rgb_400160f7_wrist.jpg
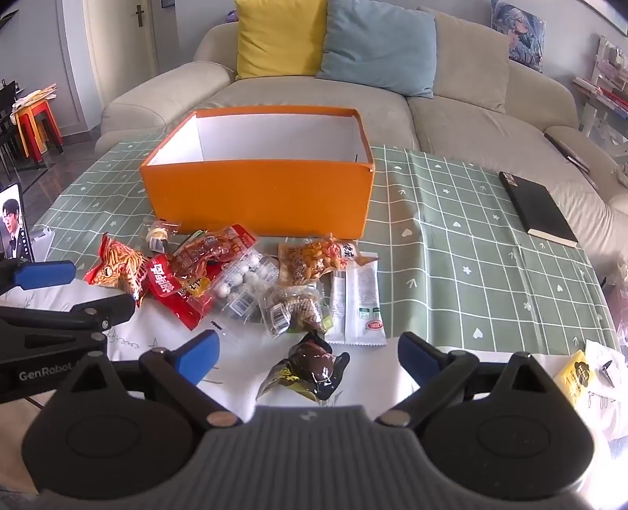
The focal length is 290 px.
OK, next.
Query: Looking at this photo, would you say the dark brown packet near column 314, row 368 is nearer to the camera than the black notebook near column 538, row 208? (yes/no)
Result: yes
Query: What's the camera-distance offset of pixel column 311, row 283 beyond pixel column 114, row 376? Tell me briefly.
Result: Pixel column 311, row 283 sits 26.2 cm further back.
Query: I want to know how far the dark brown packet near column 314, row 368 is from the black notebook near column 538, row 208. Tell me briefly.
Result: ~56.1 cm
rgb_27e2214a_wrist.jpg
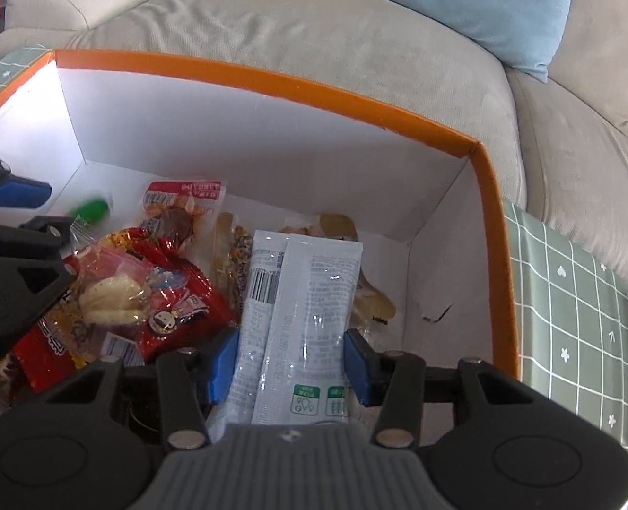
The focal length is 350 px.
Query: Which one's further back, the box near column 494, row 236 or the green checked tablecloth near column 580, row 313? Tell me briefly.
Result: The green checked tablecloth is the farther one.
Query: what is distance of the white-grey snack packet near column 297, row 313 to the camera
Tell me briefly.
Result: 15.0 cm from the camera.
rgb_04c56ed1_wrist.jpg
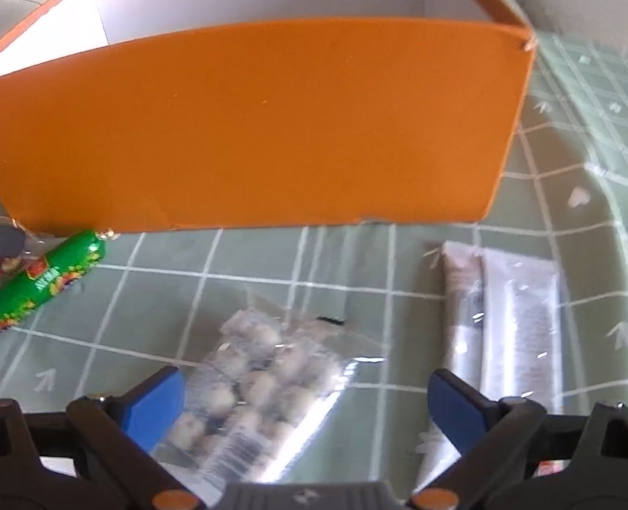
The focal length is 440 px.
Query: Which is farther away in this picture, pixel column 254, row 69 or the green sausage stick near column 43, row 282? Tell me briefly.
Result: The green sausage stick near column 43, row 282.
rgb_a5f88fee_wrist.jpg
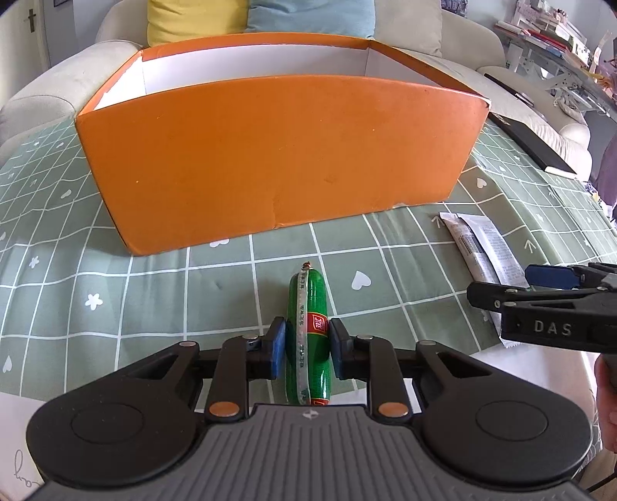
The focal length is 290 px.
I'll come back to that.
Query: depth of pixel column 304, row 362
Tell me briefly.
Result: It's 12.5 cm away.
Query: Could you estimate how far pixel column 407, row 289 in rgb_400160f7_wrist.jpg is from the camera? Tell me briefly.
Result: Roughly 33.1 cm.
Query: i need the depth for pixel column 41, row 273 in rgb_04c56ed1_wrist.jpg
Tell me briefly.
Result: Maybe 20.8 cm.
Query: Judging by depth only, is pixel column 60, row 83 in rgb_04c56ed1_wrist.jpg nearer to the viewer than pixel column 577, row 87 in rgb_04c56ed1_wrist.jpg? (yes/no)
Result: yes
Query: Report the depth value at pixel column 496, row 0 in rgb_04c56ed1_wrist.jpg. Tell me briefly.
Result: I'd estimate 18.2 cm.
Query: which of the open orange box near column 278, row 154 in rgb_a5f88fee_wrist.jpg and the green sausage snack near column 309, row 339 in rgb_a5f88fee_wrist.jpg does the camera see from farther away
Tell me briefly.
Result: the open orange box
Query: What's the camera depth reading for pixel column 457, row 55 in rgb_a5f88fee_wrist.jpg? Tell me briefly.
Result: Approximately 96.4 cm.
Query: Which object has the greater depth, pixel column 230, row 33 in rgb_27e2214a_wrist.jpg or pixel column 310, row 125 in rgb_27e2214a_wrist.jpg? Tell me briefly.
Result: Pixel column 230, row 33 in rgb_27e2214a_wrist.jpg, by depth.
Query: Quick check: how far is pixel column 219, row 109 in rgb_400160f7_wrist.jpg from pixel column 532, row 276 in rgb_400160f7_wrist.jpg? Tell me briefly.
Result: About 59.7 cm apart.
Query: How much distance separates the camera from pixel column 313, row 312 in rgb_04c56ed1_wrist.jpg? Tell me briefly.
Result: Pixel column 313, row 312 in rgb_04c56ed1_wrist.jpg sits about 21.0 cm away.
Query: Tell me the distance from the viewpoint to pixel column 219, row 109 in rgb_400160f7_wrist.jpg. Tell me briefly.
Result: Looks like 45.6 cm.
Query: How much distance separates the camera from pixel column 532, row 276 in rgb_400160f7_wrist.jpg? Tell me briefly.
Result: About 36.4 cm from the camera.
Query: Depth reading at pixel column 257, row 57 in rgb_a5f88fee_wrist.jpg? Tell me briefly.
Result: Depth: 27.8 cm.
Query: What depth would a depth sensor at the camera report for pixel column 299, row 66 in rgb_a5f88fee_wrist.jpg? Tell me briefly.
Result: Somewhere near 30.3 cm.
